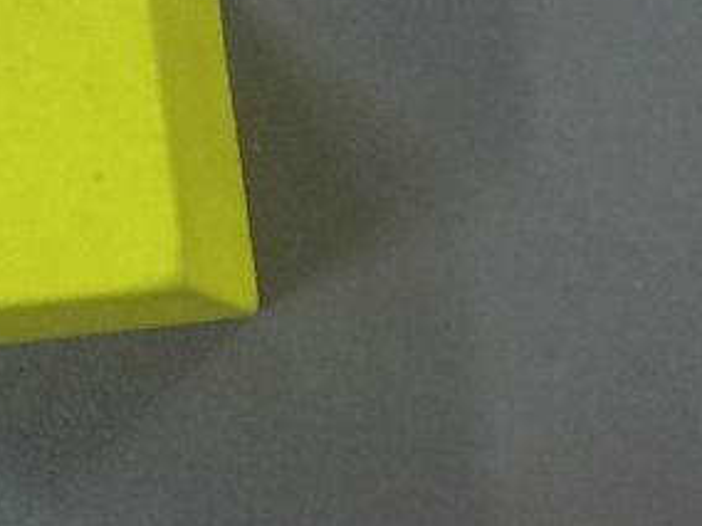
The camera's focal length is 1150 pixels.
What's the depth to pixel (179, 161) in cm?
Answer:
Approx. 12 cm
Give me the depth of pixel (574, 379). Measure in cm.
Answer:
Approx. 16 cm
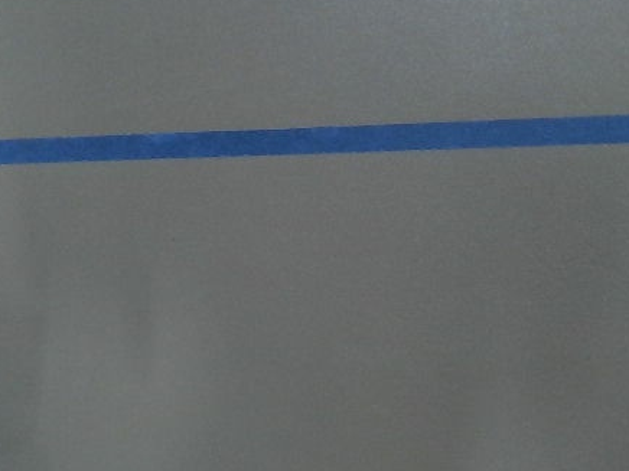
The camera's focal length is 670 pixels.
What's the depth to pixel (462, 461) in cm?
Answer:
Approx. 24 cm
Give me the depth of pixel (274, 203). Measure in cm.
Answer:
Approx. 25 cm
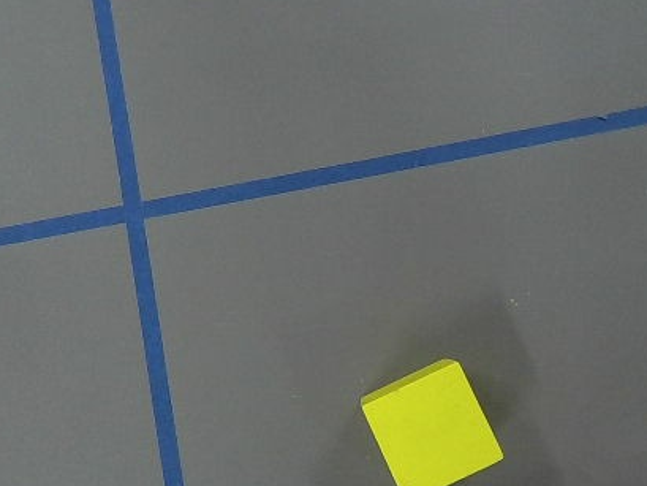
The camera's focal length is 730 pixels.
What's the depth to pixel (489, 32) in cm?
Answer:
Approx. 41 cm
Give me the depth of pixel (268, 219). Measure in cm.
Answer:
Approx. 41 cm
